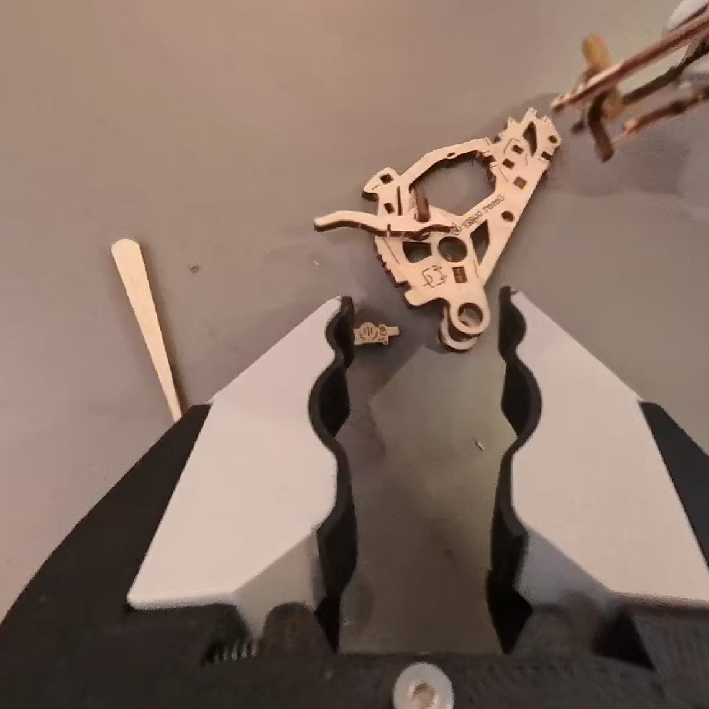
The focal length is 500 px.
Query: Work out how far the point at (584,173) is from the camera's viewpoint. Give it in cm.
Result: around 18.6 cm
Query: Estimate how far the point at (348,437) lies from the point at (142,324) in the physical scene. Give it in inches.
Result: around 2.6 in
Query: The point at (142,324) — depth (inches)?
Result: around 5.7 in
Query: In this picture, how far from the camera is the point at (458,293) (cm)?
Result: around 15.2 cm
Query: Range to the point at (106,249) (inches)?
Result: around 5.8 in
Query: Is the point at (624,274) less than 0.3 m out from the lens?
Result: yes
